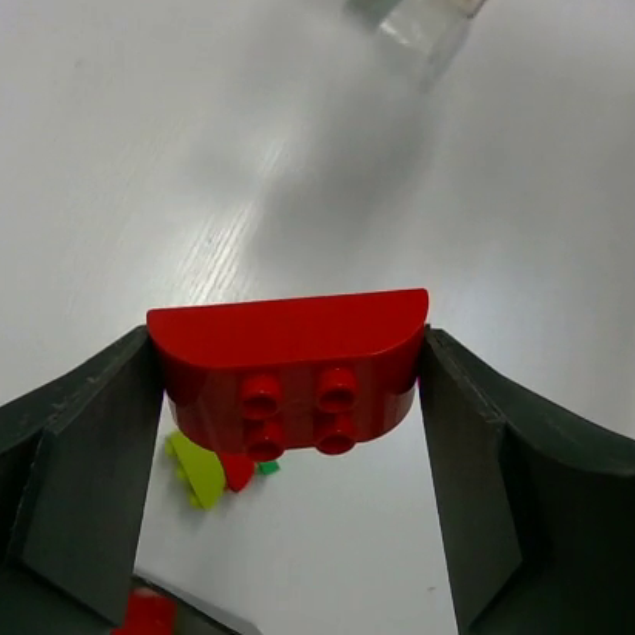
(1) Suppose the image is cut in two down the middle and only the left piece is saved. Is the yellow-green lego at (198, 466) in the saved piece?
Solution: yes
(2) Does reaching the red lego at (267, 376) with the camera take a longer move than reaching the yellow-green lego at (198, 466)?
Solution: no
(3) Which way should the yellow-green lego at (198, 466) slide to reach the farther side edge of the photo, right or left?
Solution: right
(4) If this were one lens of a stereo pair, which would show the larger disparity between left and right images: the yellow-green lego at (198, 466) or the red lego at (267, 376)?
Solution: the red lego
